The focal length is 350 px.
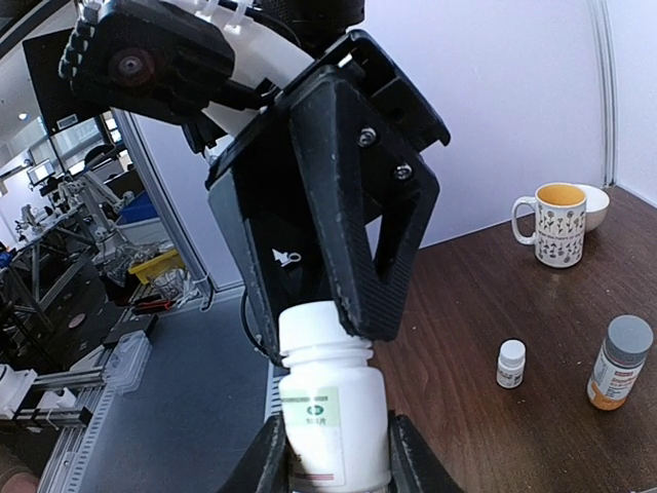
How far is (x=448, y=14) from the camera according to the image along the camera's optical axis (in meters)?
0.521

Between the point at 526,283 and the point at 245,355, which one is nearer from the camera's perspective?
the point at 526,283

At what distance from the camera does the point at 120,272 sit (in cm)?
87.1

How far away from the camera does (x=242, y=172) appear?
13.4 centimetres

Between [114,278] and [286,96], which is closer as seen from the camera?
[286,96]

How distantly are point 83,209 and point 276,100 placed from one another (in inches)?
166.07

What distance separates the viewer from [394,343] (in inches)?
19.25

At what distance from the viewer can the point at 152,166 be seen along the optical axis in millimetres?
612

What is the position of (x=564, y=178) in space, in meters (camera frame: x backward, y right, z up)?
(-0.690, 0.544, 0.156)

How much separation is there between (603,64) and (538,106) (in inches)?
8.77

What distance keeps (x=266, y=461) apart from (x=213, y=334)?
609 mm

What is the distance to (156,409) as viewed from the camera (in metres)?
0.484

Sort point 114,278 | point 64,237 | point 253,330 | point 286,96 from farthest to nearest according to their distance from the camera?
point 64,237, point 114,278, point 253,330, point 286,96

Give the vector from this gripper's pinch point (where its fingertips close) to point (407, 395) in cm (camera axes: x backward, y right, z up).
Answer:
(-31.4, 9.1, -13.7)

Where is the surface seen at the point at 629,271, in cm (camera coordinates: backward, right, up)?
(-42.7, 48.6, -4.5)

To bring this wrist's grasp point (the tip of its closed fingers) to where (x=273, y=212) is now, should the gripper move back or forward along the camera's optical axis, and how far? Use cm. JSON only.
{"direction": "forward", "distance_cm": 4.5}

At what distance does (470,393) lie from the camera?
1.236 ft

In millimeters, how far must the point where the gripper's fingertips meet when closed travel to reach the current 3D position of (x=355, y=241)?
55

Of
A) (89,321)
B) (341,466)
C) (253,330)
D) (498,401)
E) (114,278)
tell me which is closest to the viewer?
(341,466)

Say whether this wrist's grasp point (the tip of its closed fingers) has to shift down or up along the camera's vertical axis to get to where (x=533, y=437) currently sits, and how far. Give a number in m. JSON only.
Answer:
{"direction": "down", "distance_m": 0.156}

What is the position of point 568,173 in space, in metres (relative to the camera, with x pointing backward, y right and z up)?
(-0.686, 0.556, 0.168)

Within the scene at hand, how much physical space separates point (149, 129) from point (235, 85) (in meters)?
0.581

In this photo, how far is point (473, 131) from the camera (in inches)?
24.87

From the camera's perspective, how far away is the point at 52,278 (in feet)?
10.046

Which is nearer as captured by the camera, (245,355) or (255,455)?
(255,455)

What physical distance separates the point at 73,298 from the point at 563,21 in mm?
4406

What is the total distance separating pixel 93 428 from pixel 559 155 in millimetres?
1111
